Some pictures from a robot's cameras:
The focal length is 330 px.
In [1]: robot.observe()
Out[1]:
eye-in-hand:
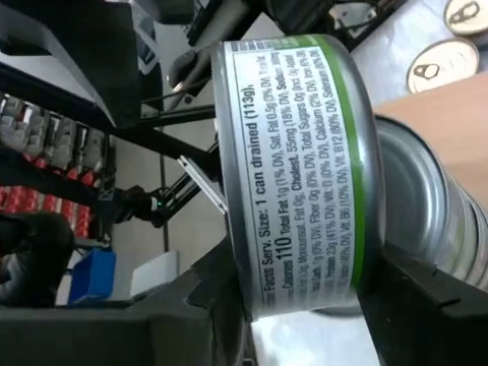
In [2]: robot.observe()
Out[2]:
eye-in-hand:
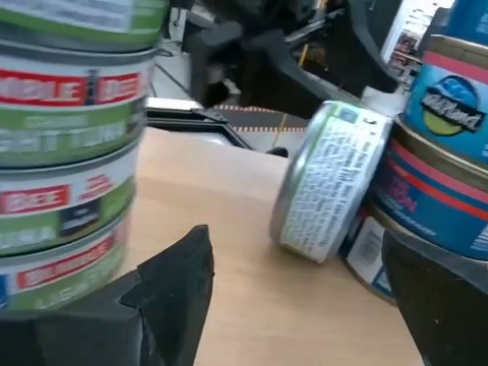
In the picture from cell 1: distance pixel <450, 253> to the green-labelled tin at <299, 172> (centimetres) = 8
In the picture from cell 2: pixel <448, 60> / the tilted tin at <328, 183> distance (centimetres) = 7
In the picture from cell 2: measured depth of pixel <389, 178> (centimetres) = 16
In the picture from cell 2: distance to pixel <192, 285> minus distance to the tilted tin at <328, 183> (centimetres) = -6
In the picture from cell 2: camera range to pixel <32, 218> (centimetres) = 9
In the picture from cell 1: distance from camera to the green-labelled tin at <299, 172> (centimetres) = 7
